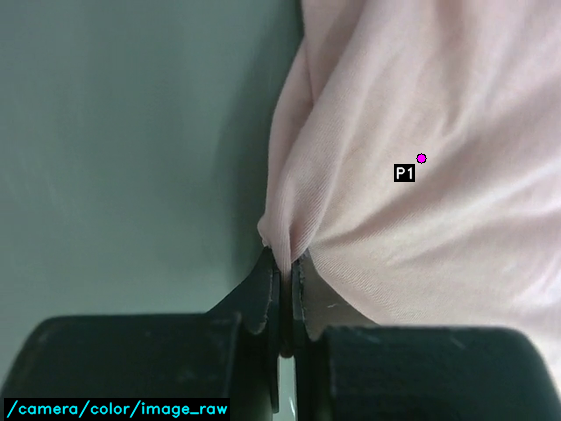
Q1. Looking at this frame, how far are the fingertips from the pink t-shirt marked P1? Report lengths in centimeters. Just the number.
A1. 6.9

